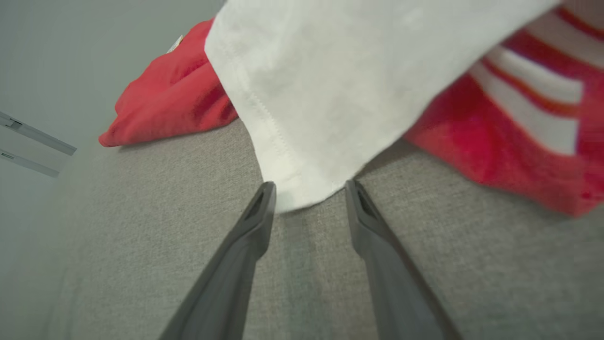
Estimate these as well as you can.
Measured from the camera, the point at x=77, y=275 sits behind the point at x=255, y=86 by 6.3cm.
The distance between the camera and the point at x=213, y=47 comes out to 14.1cm.
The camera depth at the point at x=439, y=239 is 7.3cm.
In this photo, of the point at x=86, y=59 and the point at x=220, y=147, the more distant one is the point at x=86, y=59.
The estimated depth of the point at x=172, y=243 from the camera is 13.5cm.
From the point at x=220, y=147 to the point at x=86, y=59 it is 68.7cm.
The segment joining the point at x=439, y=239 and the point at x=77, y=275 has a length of 27.3cm.
